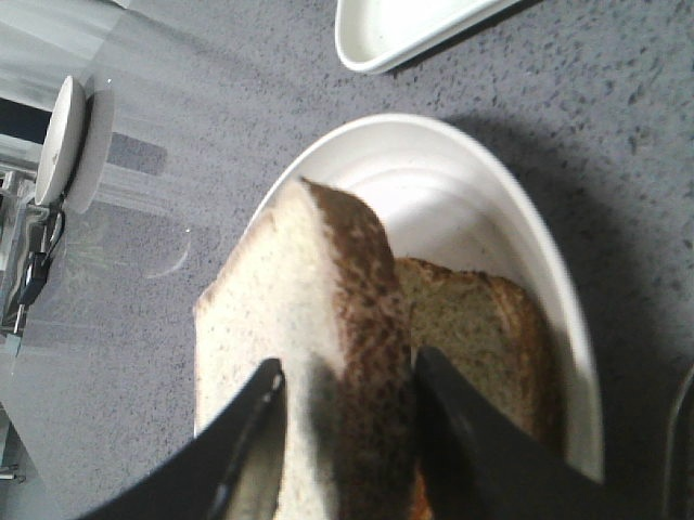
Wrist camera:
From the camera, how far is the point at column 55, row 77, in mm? The camera is 1029 mm from the point at column 55, row 77.
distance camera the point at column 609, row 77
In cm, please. It's 14.9 cm away.
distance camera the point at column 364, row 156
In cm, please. Roughly 20.2 cm from the viewpoint.
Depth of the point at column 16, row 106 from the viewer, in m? Maybe 1.020 m.
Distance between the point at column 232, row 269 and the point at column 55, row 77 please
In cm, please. My estimate is 104.6 cm.
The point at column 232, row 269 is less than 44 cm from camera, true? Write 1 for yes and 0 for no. 1
